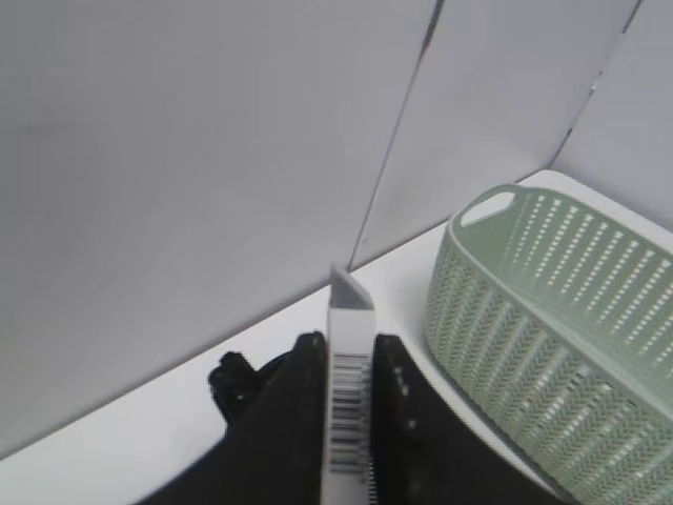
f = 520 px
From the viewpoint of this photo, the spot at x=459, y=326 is 303 mm away.
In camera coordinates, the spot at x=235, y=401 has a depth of 145 mm.
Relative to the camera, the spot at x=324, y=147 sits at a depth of 280 mm.
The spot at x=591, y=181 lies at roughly 626 mm from the camera.
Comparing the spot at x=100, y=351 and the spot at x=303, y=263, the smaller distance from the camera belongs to the spot at x=100, y=351.
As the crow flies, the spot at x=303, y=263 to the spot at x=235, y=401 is 195 mm.
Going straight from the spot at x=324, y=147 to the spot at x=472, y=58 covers 134 mm.
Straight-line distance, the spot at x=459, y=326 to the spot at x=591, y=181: 416 mm.
